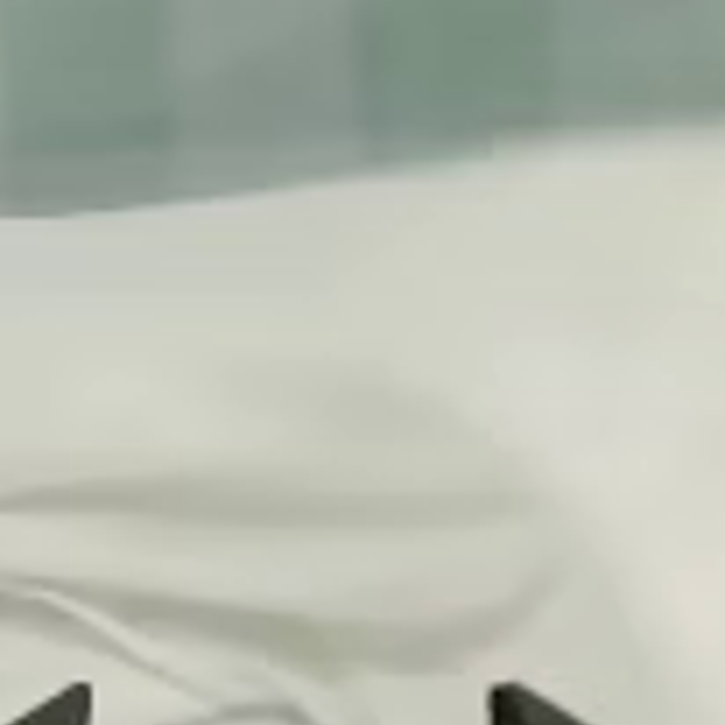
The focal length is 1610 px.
point (10, 411) depth value (centimeters)	35.5
viewer distance to point (369, 637) (centimeters)	33.4
point (475, 432) z-depth (centimeters)	32.3
